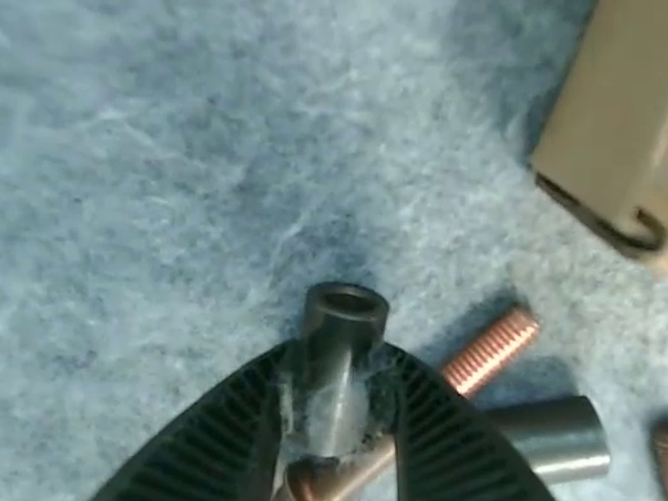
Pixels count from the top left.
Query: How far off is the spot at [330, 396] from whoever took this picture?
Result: Around 4.1 inches.
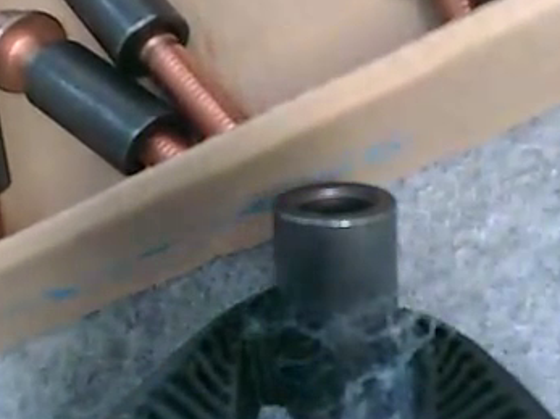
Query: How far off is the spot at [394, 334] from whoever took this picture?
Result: Around 4.2 inches.
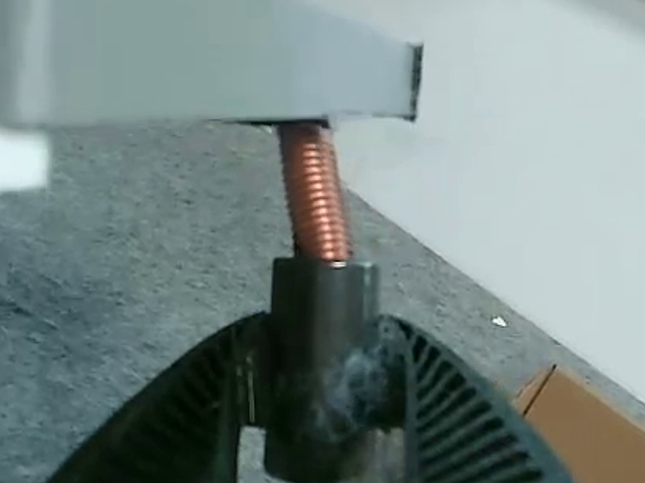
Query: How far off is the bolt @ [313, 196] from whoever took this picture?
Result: Around 4.5 inches.
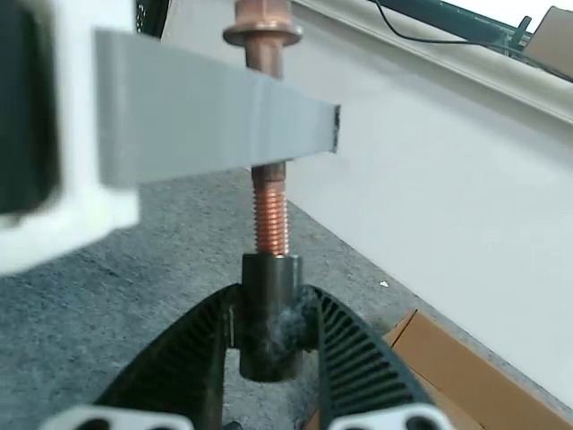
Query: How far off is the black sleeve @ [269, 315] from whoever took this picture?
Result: Around 4.2 inches.
